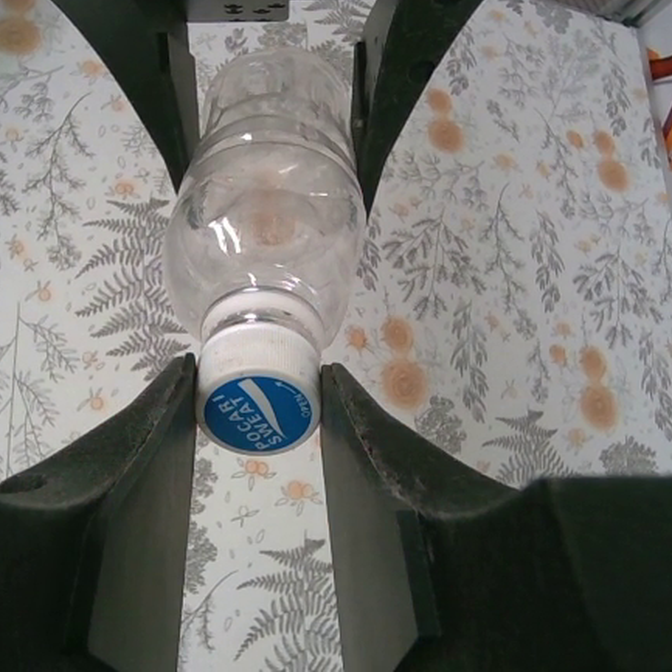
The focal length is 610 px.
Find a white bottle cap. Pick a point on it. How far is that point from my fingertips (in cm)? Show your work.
Where the fingertips would meet: at (259, 375), depth ≈ 14.9 cm
White bottle cap: at (258, 368), depth ≈ 13.2 cm
Ahead = object depth - fingertip depth = 13.2 - 14.9 = -1.7 cm
Right of the fingertips ≈ 0.0 cm
Down from the fingertips ≈ -0.4 cm
Straight-line distance = √(ahead² + right² + down²) = √((-1.7)² + 0.0² + (-0.4)²) = 1.7 cm
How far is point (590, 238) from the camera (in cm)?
61.5
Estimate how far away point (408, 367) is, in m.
0.511
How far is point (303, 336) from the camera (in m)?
0.145
